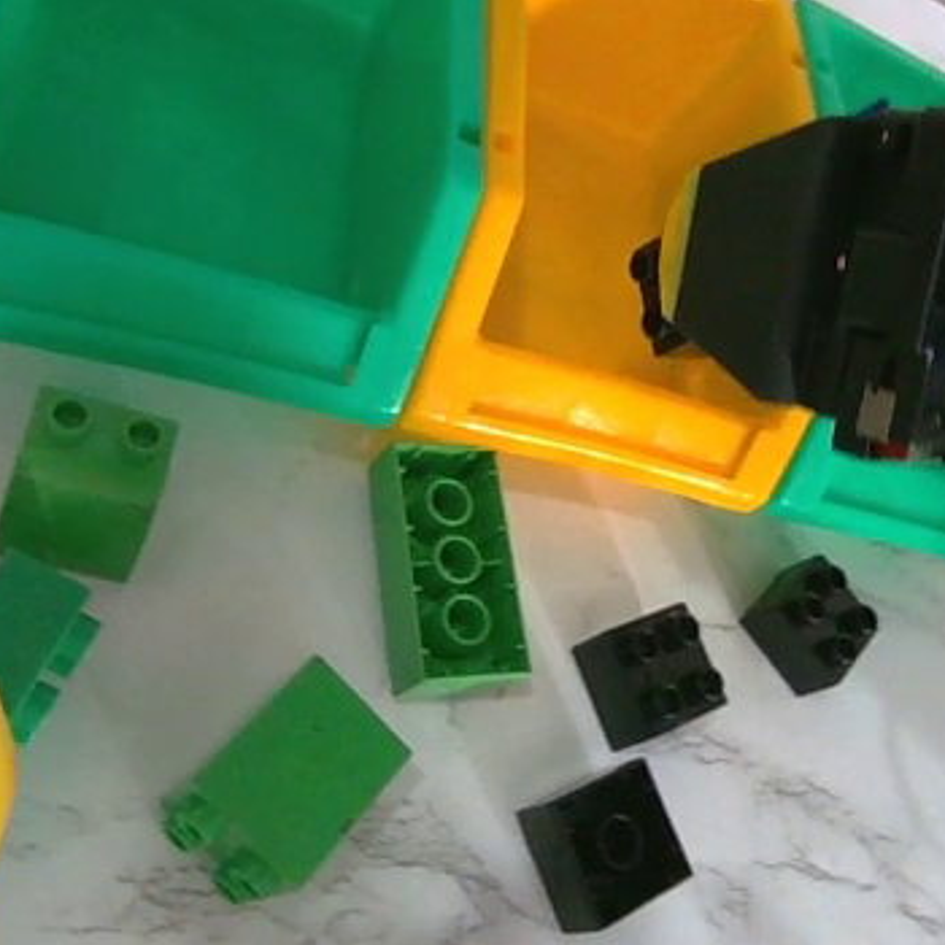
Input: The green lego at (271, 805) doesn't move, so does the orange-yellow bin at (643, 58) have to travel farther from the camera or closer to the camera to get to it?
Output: Closer.
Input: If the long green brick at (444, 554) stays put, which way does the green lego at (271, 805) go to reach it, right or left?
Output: Right.
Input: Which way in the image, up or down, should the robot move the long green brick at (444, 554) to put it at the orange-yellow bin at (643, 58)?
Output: Up.
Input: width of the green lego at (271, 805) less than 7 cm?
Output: Yes.
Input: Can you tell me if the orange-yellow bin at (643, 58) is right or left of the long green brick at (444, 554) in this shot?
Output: Right.
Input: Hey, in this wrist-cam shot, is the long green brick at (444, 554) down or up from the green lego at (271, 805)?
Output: Up.
